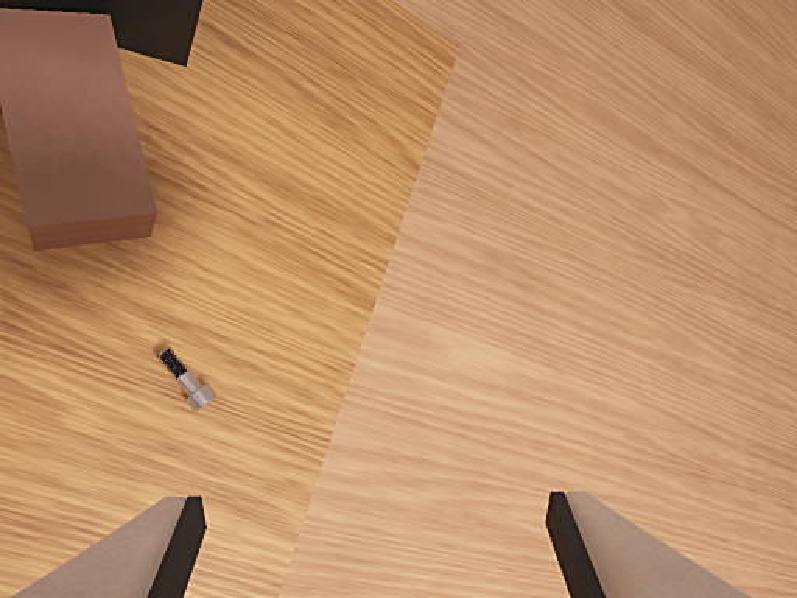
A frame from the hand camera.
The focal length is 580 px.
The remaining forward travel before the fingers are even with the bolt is 15.6 centimeters.
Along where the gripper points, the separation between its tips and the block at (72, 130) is 18.7 centimeters.
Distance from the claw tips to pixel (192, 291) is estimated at 21.9 centimeters.
